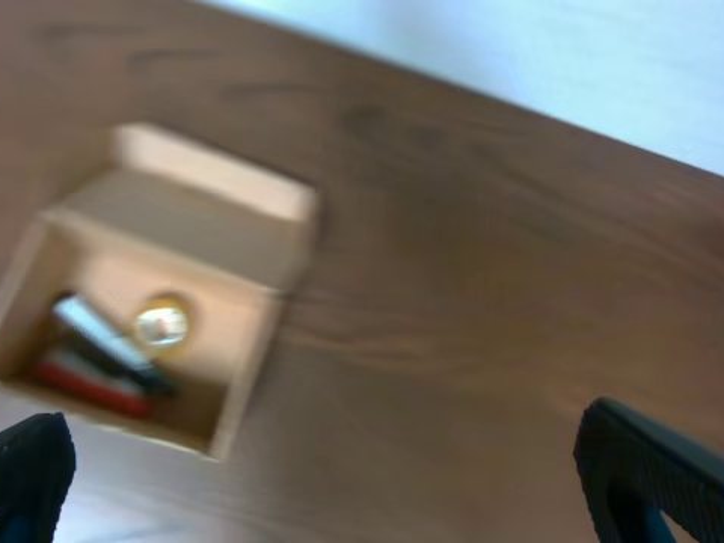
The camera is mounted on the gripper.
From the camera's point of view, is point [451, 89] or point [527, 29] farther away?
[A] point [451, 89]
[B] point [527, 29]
A
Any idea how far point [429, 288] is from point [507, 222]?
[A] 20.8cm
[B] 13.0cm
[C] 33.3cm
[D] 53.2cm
B
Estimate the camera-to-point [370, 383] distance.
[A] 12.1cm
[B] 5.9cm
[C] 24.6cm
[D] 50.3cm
D
